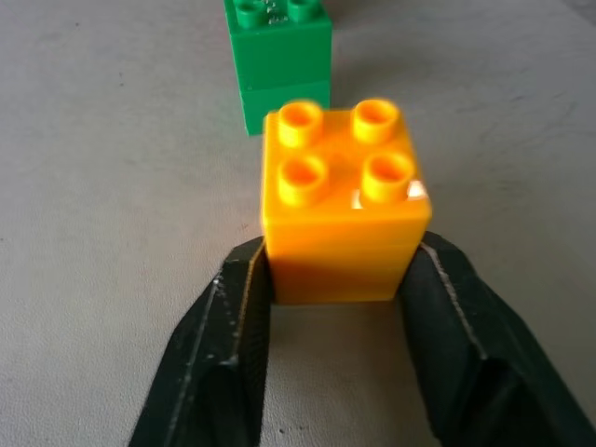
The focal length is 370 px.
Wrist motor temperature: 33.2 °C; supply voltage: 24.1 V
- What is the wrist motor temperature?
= The wrist motor temperature is 33.2 °C.
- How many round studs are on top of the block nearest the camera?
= Four studs
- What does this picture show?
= A yellow-orange toy building block is between two black gripper fingers above a grey surface, with a green block beyond it.
- Which one is deeper in the image, the green cube at column 279, row 56 or the yellow cube at column 339, row 214?
= green cube
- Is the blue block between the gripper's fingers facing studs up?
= Its studs do face up, but the block is yellow-orange, not blue.
